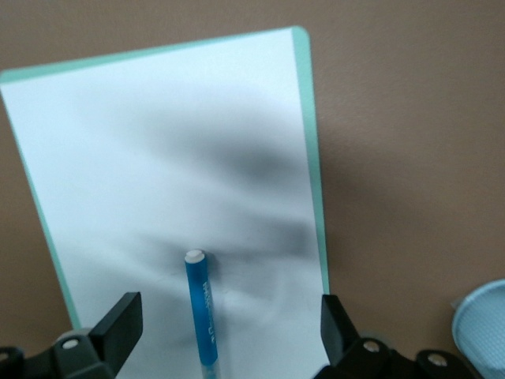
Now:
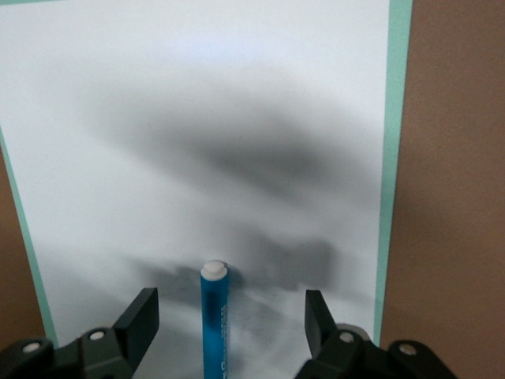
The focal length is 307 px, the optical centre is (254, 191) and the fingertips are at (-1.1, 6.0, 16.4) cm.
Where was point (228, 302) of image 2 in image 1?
[209, 278]
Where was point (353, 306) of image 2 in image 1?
[303, 270]
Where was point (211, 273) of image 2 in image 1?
[192, 258]
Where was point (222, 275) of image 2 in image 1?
[200, 259]
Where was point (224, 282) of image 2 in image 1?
[203, 263]
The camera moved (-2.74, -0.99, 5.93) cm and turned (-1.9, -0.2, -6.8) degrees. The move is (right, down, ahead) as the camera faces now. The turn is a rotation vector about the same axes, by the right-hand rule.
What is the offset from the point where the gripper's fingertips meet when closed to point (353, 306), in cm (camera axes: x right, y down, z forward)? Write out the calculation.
Match in image 1: (303, 270)
Lens distortion: small
Without the rotation = (303, 270) rotated by (1.9, 0.2, 6.8) degrees = (295, 265)
Parallax in x = 295 - 353 = -58 px
Pixels from centre = 295 - 254 = 41 px
Depth = (focal length · move right - pixels from centre · move ahead) / parallax = (307 · (-2.74) - 41 · 5.93) / (-58) = (-841.18 - 243.13) / (-58) = -1084.31 / (-58) = 18.7 cm
Right of the camera = (x - centre x) · depth / focal length = (353 - 254) · 18.7 / 307 = 6.0 cm
Down from the camera = (y - centre y) · depth / focal length = (306 - 191) · 18.7 / 307 = 7.0 cm
From the fingertips = (right, down, depth) - fingertips = (6.0, 7.0, 18.7) - (-1.1, 6.0, 16.4) = (7.1, 1.0, 2.3) cm
Is that point where the fingertips would close? no
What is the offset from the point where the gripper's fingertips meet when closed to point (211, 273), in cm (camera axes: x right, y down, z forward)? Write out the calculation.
Match in image 1: (192, 258)
Lens distortion: small
Without the rotation = (192, 258) rotated by (1.9, 0.2, 6.8) degrees = (187, 240)
Parallax in y = 240 - 273 = -33 px
Pixels from centre = 240 - 191 = 49 px
Depth = (focal length · move down - pixels from centre · move ahead) / parallax = (307 · (-0.99) - 49 · 5.93) / (-33) = (-303.93 - 290.57) / (-33) = -594.5 / (-33) = 18.0 cm
Right of the camera = (x - centre x) · depth / focal length = (211 - 254) · 18.0 / 307 = -2.5 cm
Down from the camera = (y - centre y) · depth / focal length = (273 - 191) · 18.0 / 307 = 4.8 cm
From the fingertips = (right, down, depth) - fingertips = (-2.5, 4.8, 18.0) - (-1.1, 6.0, 16.4) = (-1.4, -1.2, 1.6) cm
Is that point where the fingertips would close? no
